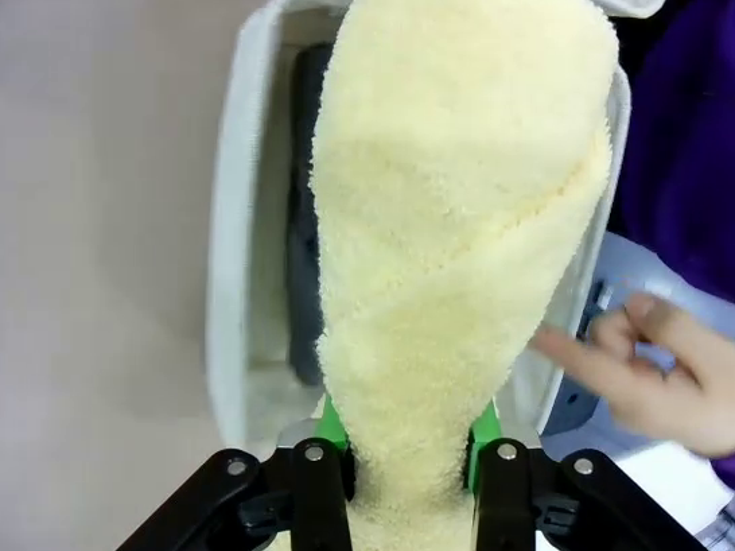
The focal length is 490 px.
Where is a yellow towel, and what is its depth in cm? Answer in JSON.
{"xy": [461, 144], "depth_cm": 9.1}
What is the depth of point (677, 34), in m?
0.44
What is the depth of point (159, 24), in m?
0.25
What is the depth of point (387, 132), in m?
0.09
